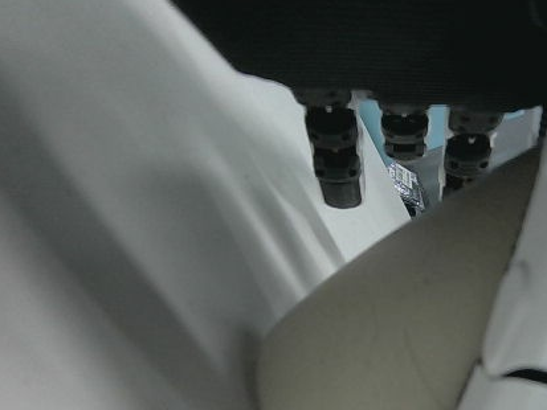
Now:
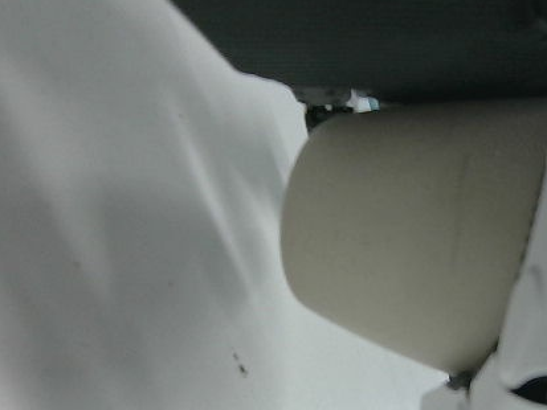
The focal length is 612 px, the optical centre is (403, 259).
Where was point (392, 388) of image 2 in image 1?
hidden
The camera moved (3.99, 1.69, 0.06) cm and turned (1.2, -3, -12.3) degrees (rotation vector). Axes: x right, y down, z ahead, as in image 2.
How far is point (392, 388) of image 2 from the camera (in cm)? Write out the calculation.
Match in image 1: hidden, so can't triangulate
Depth by eye ≈ 39.8 cm
